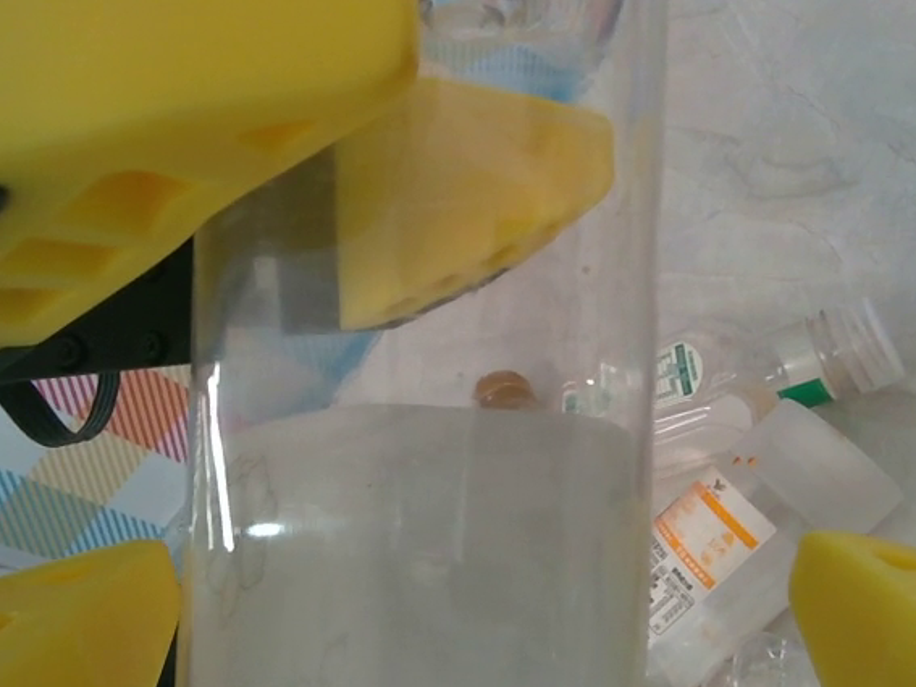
[request] Is the white cap @ (824, 479) outside the sphere of radius 32 centimetres centered on the gripper fingertips? Reply YES or NO.
[reply] NO
[request] Does the gripper undershoot the white label @ (710, 529) with its fingertips when it advances 30 centimetres in its pointing direction? Reply YES or NO.
[reply] NO
[request] which way should the white label @ (710, 529) move sideways to be horizontally centered in the image? one word please.
[reply] Left
